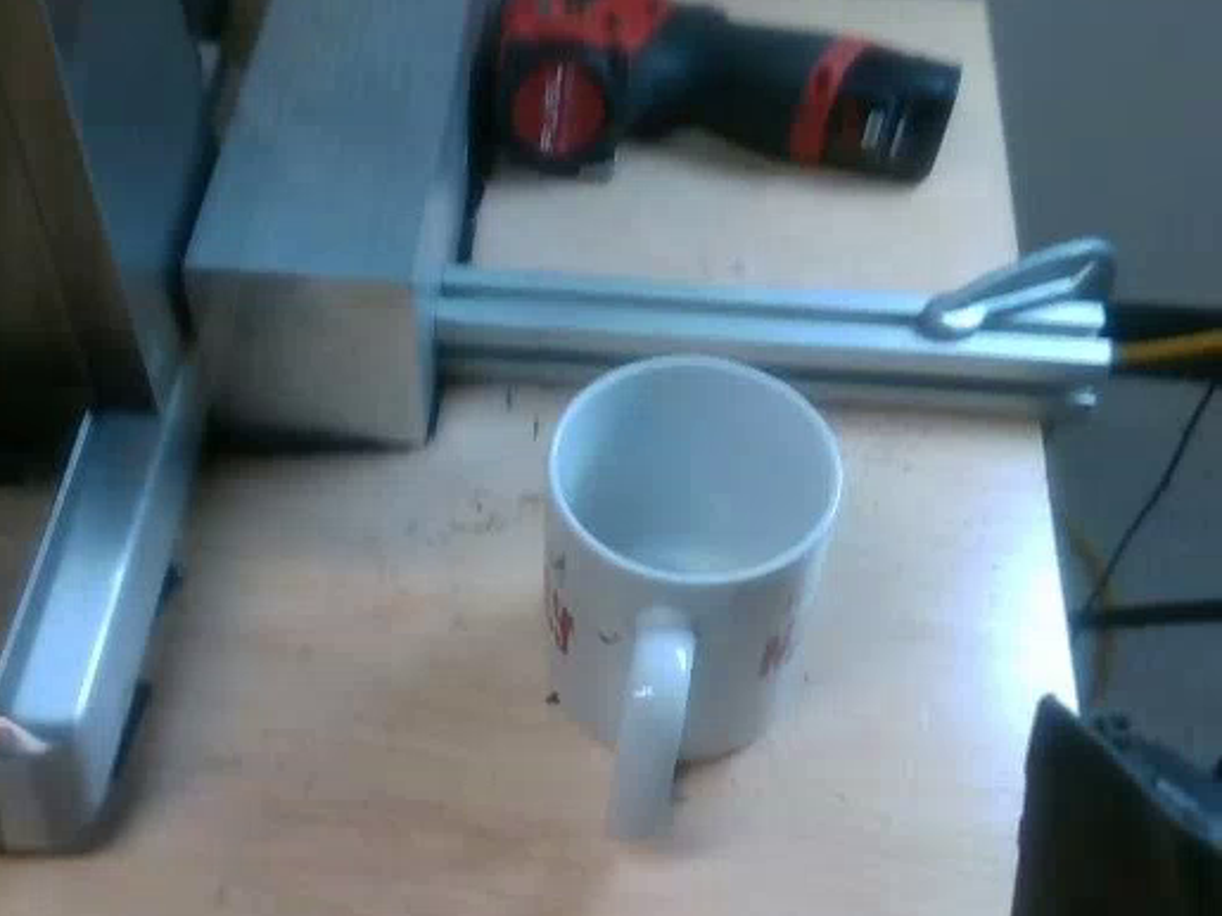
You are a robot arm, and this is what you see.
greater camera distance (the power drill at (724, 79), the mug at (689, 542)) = power drill
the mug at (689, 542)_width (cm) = 7.5
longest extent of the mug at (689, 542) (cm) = 12.5
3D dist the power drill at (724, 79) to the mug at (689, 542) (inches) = 9.8
